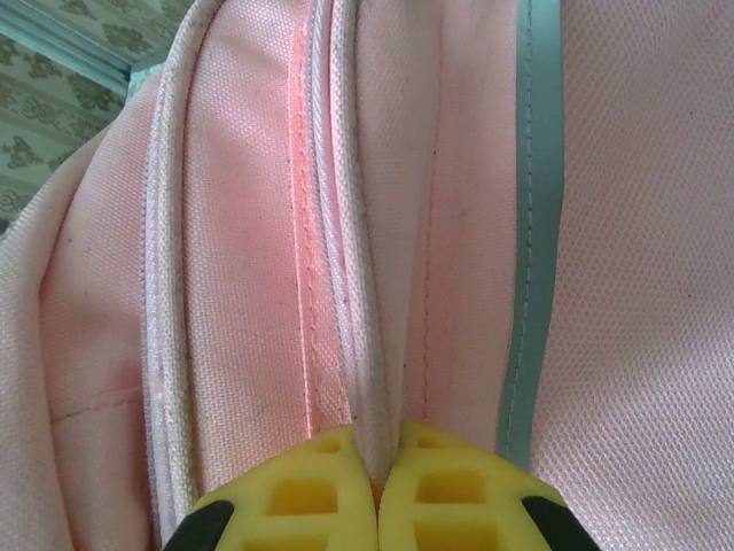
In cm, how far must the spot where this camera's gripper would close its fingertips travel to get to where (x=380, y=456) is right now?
2.1

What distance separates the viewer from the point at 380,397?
7.8cm

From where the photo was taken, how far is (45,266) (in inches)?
4.08

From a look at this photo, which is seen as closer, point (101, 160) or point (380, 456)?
point (380, 456)

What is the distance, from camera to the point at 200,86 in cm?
10.0

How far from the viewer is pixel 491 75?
4.09 inches

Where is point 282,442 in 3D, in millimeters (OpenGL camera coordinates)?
(-18, -34, -90)

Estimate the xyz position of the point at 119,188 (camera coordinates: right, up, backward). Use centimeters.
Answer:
(-5.9, 2.0, -10.4)

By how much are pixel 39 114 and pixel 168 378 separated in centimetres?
77.3

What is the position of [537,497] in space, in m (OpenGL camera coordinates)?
(0.023, -0.031, -0.062)

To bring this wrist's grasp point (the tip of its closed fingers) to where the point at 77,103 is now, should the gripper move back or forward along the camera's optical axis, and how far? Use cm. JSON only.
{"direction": "forward", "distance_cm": 60.9}

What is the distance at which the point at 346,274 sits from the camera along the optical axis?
0.08m

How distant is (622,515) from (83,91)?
2.854ft

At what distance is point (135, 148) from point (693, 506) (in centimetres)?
15.4

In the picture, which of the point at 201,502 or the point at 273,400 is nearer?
the point at 201,502

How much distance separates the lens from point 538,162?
10.1 cm

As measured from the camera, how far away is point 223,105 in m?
0.10

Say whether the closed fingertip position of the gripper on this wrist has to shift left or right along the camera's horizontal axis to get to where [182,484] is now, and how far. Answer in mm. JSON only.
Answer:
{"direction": "left", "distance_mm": 37}

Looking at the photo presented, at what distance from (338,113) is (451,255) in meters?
0.04

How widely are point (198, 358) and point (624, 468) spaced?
9.7 centimetres

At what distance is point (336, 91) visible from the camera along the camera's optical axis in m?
0.08

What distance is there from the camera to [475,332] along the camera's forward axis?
102mm

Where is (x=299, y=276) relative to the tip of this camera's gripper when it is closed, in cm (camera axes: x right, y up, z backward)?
(-1.6, 3.5, -0.1)

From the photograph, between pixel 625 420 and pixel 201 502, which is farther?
pixel 625 420

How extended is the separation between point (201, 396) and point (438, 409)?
5.0 centimetres
